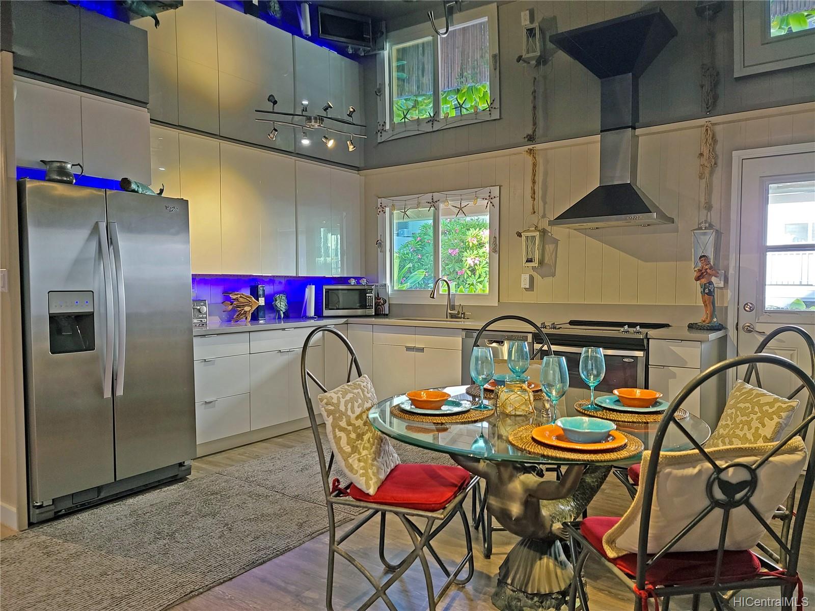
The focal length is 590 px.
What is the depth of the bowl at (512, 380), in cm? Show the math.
Endpoints: (490, 383), (528, 379)
Actual span ≈ 16.9 cm
Span in pixels = √((528 − 490)² + (383 − 379)²) = 38 px
Depth = focal length × actual span / span in pixels = 590 × 16.9 / 38 = 262.4 cm
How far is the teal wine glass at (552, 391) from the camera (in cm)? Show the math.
Endpoints: (554, 355), (554, 420)
Actual span ≈ 20.6 cm
Span in pixels = 420 − 355 = 65 px
Depth = focal length × actual span / span in pixels = 590 × 20.6 / 65 = 187.0 cm
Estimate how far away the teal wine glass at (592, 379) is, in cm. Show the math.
Endpoints: (592, 347), (592, 410)
Actual span ≈ 23.2 cm
Span in pixels = 410 − 347 = 63 px
Depth = focal length × actual span / span in pixels = 590 × 23.2 / 63 = 217.3 cm
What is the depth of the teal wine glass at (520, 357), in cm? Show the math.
Endpoints: (518, 340), (518, 378)
Actual span ≈ 16.4 cm
Span in pixels = 378 − 340 = 38 px
Depth = focal length × actual span / span in pixels = 590 × 16.4 / 38 = 254.6 cm
